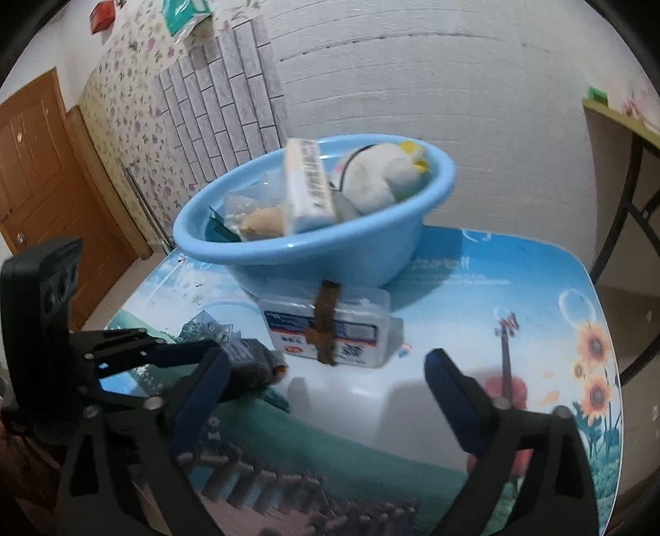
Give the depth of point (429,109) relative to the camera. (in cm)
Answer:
52.1 centimetres
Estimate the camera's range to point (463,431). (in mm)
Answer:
67 millimetres
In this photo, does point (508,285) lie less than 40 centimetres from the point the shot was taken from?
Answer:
Yep
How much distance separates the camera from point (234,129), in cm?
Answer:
76.6 centimetres
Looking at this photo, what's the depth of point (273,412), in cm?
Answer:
15.1 centimetres
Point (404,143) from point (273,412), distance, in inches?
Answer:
9.7 inches
